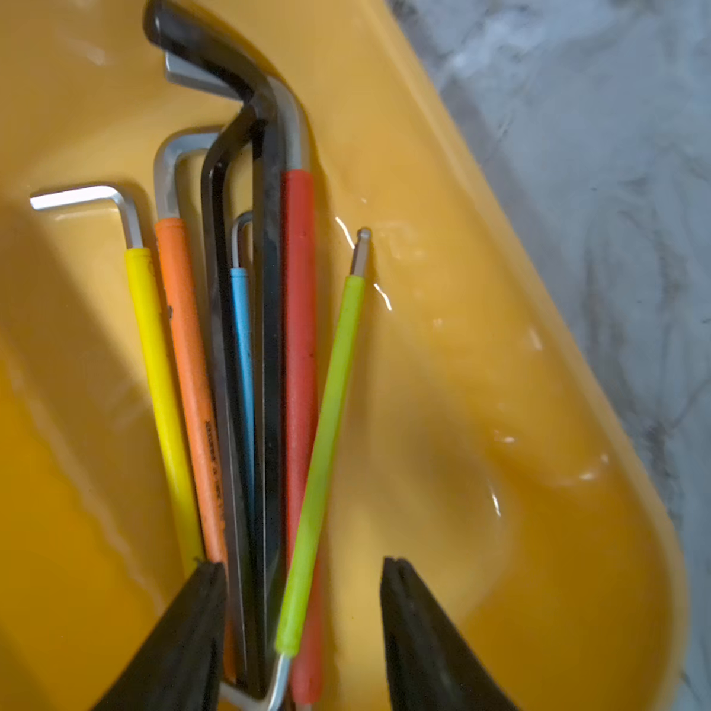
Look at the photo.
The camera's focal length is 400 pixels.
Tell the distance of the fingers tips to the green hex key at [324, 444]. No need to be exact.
Approx. 5 cm
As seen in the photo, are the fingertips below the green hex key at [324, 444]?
Yes
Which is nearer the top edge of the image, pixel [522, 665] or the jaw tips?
The jaw tips
